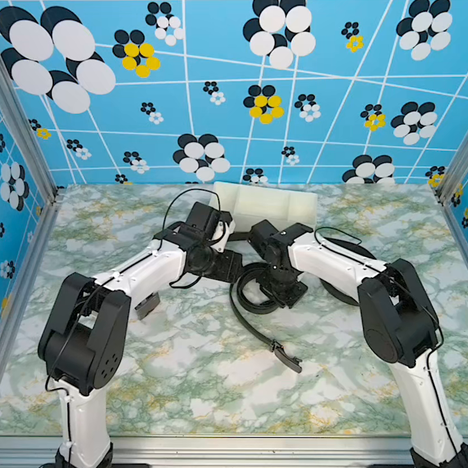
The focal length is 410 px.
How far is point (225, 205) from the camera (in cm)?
115.8
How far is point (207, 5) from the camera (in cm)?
86.8
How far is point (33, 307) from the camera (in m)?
0.994
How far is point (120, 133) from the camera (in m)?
1.098
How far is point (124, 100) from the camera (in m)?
1.047
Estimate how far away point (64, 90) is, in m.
1.009
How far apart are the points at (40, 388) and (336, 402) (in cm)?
61.7
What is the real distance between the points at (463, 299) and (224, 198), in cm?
65.5
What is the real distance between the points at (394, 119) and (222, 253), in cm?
60.0
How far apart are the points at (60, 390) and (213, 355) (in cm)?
41.5
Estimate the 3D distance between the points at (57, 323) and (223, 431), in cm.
45.5
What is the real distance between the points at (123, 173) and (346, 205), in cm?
66.1
